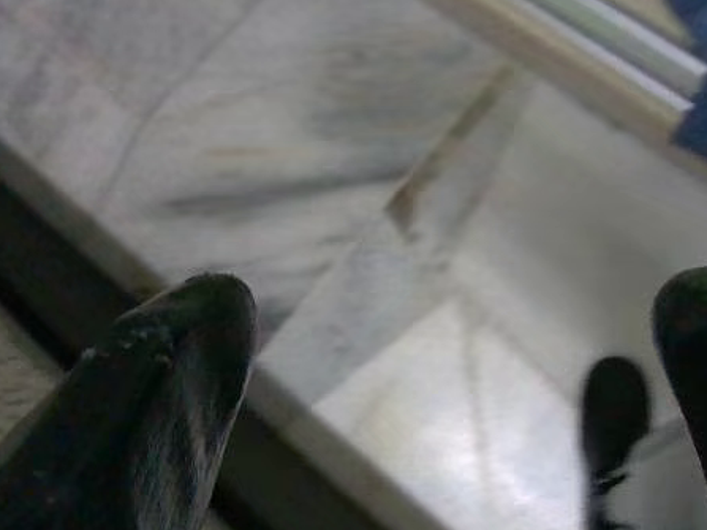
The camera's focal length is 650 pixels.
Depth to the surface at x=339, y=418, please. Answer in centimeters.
66.9

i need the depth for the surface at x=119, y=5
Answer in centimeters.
80.3

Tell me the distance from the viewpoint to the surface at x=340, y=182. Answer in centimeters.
70.5

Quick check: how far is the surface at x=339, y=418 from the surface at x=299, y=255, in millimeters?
178

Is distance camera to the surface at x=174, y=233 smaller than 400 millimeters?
no

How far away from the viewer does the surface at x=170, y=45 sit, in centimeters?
77.6

